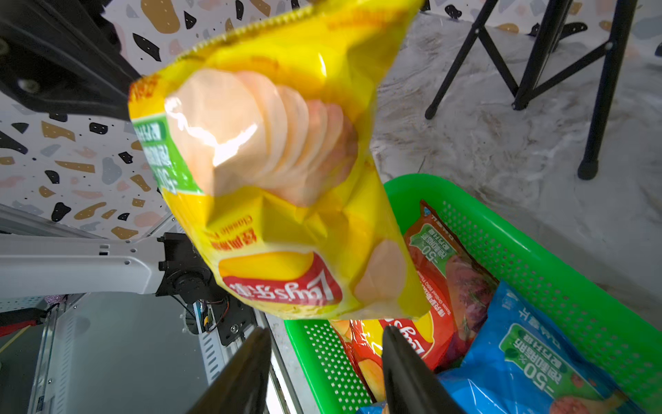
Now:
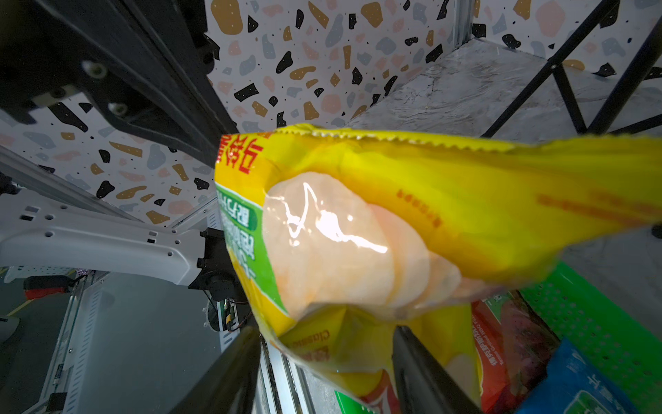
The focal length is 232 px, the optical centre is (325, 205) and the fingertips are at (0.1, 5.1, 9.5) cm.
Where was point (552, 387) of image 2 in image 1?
[491, 325]
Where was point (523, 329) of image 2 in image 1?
[467, 279]
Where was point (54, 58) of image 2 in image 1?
out of view
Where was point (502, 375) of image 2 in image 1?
[450, 323]
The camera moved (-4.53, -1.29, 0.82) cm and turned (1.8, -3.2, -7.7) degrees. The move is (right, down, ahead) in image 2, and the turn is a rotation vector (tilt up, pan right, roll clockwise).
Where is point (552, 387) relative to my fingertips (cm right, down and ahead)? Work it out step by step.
Same point in image 1: (491, 325)
Lens distortion: small
Corrected for the turn = (491, 325) rotated by (-1.8, 3.2, 7.7) degrees = (495, 363)
Disparity in x = 495 − 552 = -57 px
Pixels from centre = 495 − 325 = 170 px
Depth = (focal length × move right − pixels from centre × move ahead) ÷ disparity = (232 × (-4.53) − 170 × 0.82) ÷ (-57) = (-1050.96 − 139.4) ÷ (-57) = -1190.36 ÷ (-57) = 20.9 cm
Right of the camera ≈ 20.5 cm
Down from the camera ≈ 15.4 cm
Offset = (right, down, depth) − fingertips = (20.5, 15.4, 20.9) − (0.1, 5.1, 9.5) = (20.4, 10.3, 11.4) cm
If I closed now, would that point be between the fingertips? no
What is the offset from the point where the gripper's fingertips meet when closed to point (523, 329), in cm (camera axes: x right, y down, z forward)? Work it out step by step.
Same point in image 1: (467, 279)
Lens distortion: small
Corrected for the turn = (467, 279) rotated by (-1.8, 3.2, 7.7) degrees = (475, 310)
Disparity in x = 475 − 523 = -48 px
Pixels from centre = 475 − 325 = 150 px
Depth = (focal length × move right − pixels from centre × move ahead) ÷ disparity = (232 × (-4.53) − 150 × 0.82) ÷ (-48) = (-1050.96 − 123) ÷ (-48) = -1173.96 ÷ (-48) = 24.5 cm
Right of the camera ≈ 21.0 cm
Down from the camera ≈ 12.2 cm
Offset = (right, down, depth) − fingertips = (21.0, 12.2, 24.5) − (0.1, 5.1, 9.5) = (20.9, 7.1, 15.0) cm
If I closed now, would that point be between the fingertips? no
